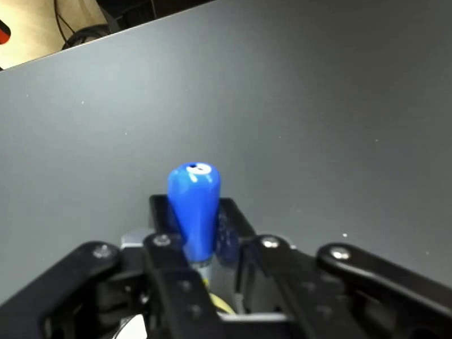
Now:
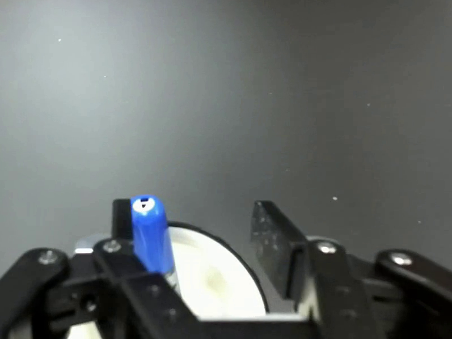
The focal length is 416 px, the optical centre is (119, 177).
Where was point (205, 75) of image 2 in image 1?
[219, 121]
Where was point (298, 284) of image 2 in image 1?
on the gripper
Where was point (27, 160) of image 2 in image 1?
[69, 213]
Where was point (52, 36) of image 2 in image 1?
[77, 97]
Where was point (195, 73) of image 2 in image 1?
[210, 120]
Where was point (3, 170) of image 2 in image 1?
[50, 224]
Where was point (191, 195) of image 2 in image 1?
hidden
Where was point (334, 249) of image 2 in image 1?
on the gripper
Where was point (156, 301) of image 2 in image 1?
on the gripper
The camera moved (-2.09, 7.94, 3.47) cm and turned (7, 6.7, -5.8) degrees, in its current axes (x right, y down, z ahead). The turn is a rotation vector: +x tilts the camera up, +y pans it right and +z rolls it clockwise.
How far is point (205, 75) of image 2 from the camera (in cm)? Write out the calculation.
Match in image 1: (219, 121)
Lens distortion: small
Without the rotation = (219, 121) rotated by (-7, -6.7, 5.8) degrees = (171, 180)
Shift in y = 180 - 75 = 105 px
Pixels from centre = 180 - 177 = 3 px
Depth = (focal length · move down - pixels from centre · move ahead) / shift = (416 · 7.94 - 3 · 3.47) / 105 = (3303.04 - 10.41) / 105 = 3292.63 / 105 = 31.4 cm
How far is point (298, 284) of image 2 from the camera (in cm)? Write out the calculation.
Match in image 1: it moves with the camera, so can't triangulate
Estimated depth ≈ 13.0 cm
